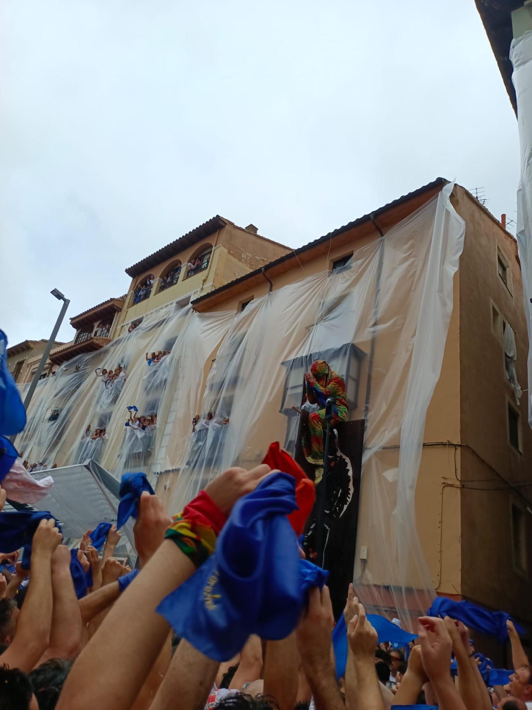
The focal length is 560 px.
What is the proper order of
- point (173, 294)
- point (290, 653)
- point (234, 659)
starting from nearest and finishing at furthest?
1. point (290, 653)
2. point (234, 659)
3. point (173, 294)

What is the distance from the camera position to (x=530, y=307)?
645cm

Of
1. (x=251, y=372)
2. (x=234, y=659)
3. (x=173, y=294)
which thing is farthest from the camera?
(x=173, y=294)

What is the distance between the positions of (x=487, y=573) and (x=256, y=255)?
13.1 metres

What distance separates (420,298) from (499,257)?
4945mm

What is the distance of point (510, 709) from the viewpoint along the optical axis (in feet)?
7.70

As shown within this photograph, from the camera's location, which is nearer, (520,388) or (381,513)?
(381,513)

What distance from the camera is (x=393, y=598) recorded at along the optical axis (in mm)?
6648

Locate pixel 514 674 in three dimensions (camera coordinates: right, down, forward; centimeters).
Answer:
(136, 175, 308)

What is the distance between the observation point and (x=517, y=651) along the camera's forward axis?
328 cm

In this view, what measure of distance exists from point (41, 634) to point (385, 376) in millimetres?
7374

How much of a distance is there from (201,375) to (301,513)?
1025cm

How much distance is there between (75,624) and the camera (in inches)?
80.0

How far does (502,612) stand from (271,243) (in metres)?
17.0

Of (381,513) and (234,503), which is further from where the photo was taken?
(381,513)

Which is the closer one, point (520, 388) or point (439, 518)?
point (439, 518)

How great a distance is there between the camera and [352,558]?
26.4ft

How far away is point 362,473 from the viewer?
832 cm

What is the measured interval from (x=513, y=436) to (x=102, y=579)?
985 centimetres

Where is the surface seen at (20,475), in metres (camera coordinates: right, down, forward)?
(-1.82, 0.89, 4.15)

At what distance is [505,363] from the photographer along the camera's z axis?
1125 centimetres

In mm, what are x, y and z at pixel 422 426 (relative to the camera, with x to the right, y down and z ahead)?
(1855, 848, 6660)

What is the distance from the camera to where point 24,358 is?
28438 mm
